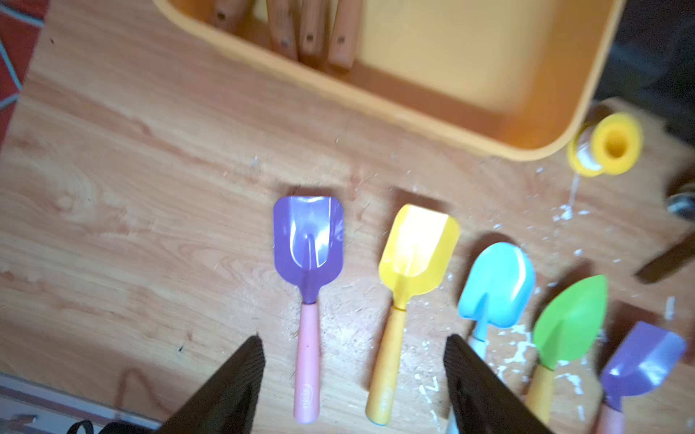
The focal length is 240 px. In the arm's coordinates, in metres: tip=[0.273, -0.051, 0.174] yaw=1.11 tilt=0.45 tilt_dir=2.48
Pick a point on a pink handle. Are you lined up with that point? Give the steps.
Pink handle: pixel (307, 345)
Where the gripper would land: (337, 259)
Gap right in the image ≈ -0.029 m
Gap up in the image ≈ -0.080 m
Image right, in the arm's axes = (cos(yaw), sin(yaw)) = (cos(1.11), sin(1.11)) = (0.445, 0.896)
Image up, in the arm's axes = (-sin(yaw), cos(yaw)) = (-0.896, 0.445)
Move = gap right * image right + gap up * image up = -0.029 * (0.445, 0.896) + (-0.080) * (-0.896, 0.445) = (0.059, -0.062) m
Target = tip + move = (0.273, -0.051) + (0.059, -0.062) = (0.332, -0.113) m
Length of the move = sqrt(0.059^2 + (-0.062)^2) = 0.086 m
Lined up (within 0.02 m)? 0.086 >= 0.02, so no
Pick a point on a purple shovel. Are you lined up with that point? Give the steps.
Purple shovel: pixel (307, 217)
Where the gripper would land: (337, 259)
Gap right in the image ≈ -0.029 m
Gap up in the image ≈ 0.039 m
Image right, in the arm's axes = (cos(yaw), sin(yaw)) = (cos(1.11), sin(1.11)) = (0.445, 0.896)
Image up, in the arm's axes = (-sin(yaw), cos(yaw)) = (-0.896, 0.445)
Move = gap right * image right + gap up * image up = -0.029 * (0.445, 0.896) + 0.039 * (-0.896, 0.445) = (-0.048, -0.009) m
Target = tip + move = (0.273, -0.051) + (-0.048, -0.009) = (0.225, -0.060) m
Length of the move = sqrt((-0.048)^2 + (-0.009)^2) = 0.049 m
Lined up (within 0.02 m)? 0.049 >= 0.02, so no
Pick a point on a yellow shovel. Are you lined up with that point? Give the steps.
Yellow shovel: pixel (423, 237)
Where the gripper would land: (337, 259)
Gap right in the image ≈ 0.086 m
Gap up in the image ≈ 0.020 m
Image right, in the arm's axes = (cos(yaw), sin(yaw)) = (cos(1.11), sin(1.11)) = (0.445, 0.896)
Image up, in the arm's axes = (-sin(yaw), cos(yaw)) = (-0.896, 0.445)
Move = gap right * image right + gap up * image up = 0.086 * (0.445, 0.896) + 0.020 * (-0.896, 0.445) = (0.020, 0.086) m
Target = tip + move = (0.273, -0.051) + (0.020, 0.086) = (0.293, 0.035) m
Length of the move = sqrt(0.020^2 + 0.086^2) = 0.088 m
Lined up (within 0.02 m)? 0.088 >= 0.02, so no
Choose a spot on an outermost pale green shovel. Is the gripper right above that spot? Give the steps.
Outermost pale green shovel: pixel (568, 324)
Where the gripper would land: (337, 259)
Gap right in the image ≈ 0.260 m
Gap up in the image ≈ -0.076 m
Image right, in the arm's axes = (cos(yaw), sin(yaw)) = (cos(1.11), sin(1.11)) = (0.445, 0.896)
Image up, in the arm's axes = (-sin(yaw), cos(yaw)) = (-0.896, 0.445)
Move = gap right * image right + gap up * image up = 0.260 * (0.445, 0.896) + (-0.076) * (-0.896, 0.445) = (0.184, 0.199) m
Target = tip + move = (0.273, -0.051) + (0.184, 0.199) = (0.457, 0.148) m
Length of the move = sqrt(0.184^2 + 0.199^2) = 0.271 m
Lined up (within 0.02 m)? 0.271 >= 0.02, so no
